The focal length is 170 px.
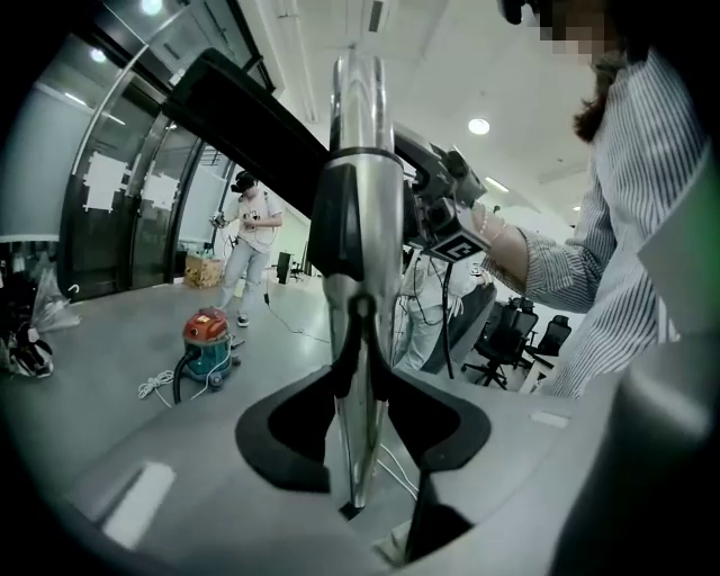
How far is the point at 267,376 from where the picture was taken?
1.112 m

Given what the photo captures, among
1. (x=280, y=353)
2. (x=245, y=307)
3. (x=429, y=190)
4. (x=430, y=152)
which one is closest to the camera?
(x=430, y=152)

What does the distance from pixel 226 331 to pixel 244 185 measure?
1378mm

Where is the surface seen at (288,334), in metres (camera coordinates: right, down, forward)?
(-0.835, 0.564, 1.856)

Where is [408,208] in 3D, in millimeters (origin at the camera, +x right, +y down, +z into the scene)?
(61, -98, 200)

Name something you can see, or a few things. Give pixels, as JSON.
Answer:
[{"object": "long black plastic floor nozzle", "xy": [248, 118]}, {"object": "upright chrome metal wand", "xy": [358, 107]}]

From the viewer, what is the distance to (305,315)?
2.672 m

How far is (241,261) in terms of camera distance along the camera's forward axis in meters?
1.575

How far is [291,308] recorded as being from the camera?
279.4cm

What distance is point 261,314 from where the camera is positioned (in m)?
2.148

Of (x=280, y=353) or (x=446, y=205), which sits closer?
(x=446, y=205)

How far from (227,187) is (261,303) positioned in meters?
2.465

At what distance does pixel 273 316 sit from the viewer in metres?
2.203

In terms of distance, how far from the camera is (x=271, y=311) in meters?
2.407

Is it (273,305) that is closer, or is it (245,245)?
(245,245)

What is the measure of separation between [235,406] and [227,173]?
396.0cm

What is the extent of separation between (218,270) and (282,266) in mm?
2858

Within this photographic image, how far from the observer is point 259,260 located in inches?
66.90
